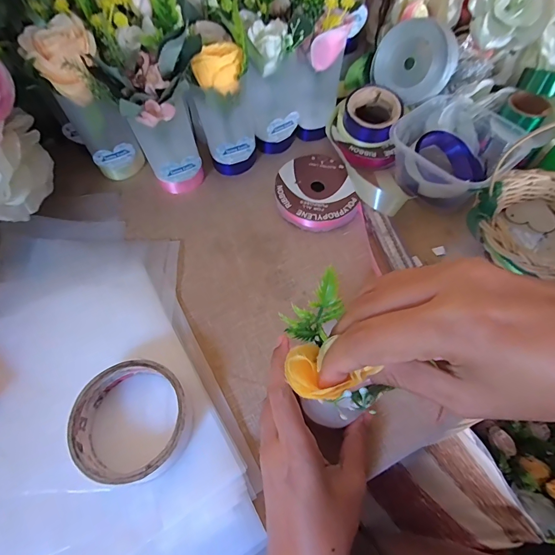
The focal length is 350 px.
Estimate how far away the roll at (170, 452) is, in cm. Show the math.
Opposite edges: (67, 422), (192, 422)
Actual span ≈ 9.6 cm
Span in pixels = 192 - 67 = 125 px
Distance from the camera = focal length * actual span / span in pixels = 350 * 9.6 / 125 = 26.9 cm
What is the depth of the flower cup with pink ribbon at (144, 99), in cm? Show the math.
Opposite edges: (170, 31), (174, 194)
Actual span ≈ 16.6 cm
Span in pixels = sqrt((174 - 170)^2 + (194 - 31)^2) = 163 px
Distance from the camera = focal length * actual span / span in pixels = 350 * 16.6 / 163 = 35.6 cm
